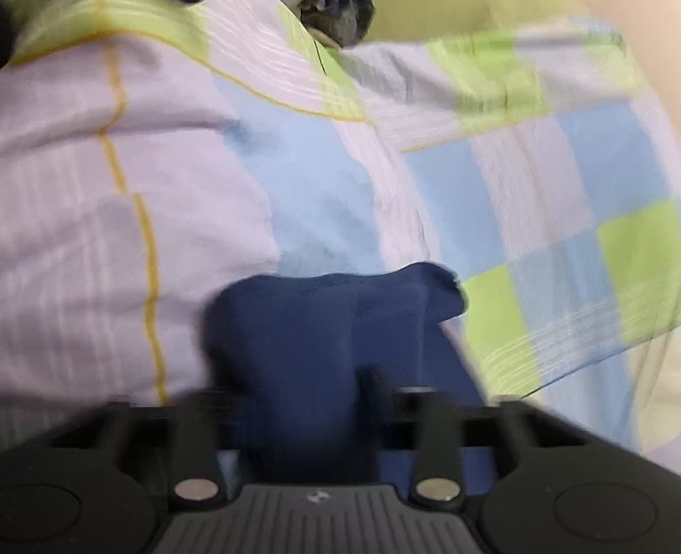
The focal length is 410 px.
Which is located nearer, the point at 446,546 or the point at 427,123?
the point at 446,546

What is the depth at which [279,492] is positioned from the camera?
0.061 metres

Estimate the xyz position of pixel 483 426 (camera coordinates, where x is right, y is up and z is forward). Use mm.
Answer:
(30, -31, 78)

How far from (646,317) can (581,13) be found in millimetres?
523

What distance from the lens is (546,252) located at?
0.512 meters

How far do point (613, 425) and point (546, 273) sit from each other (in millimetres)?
255

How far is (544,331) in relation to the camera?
1.669 ft

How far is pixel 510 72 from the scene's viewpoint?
0.499m

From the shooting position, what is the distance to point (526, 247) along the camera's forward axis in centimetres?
51.6

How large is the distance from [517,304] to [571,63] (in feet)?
1.252

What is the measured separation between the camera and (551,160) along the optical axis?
0.504 metres

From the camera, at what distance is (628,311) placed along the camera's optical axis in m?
0.479

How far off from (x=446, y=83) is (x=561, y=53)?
216 millimetres

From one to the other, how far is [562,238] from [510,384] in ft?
0.691

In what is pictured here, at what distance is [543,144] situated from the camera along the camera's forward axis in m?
0.505

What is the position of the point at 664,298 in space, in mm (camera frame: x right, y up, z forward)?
(472, -33, 458)

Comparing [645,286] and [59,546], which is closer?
[59,546]

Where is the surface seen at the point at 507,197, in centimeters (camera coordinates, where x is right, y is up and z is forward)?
(22.6, 10.5, 51.6)

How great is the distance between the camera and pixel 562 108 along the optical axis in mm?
498

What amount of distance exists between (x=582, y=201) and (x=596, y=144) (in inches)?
3.60

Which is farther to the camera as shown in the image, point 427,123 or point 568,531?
point 427,123
